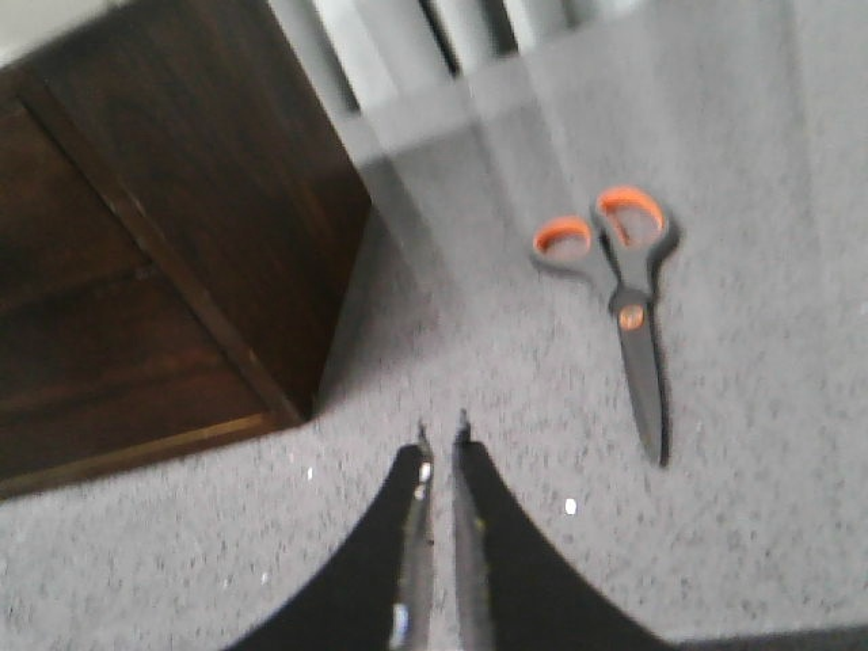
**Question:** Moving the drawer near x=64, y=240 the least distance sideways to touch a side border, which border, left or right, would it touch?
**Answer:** left

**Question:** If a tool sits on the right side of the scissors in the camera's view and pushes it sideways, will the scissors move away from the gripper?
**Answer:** no

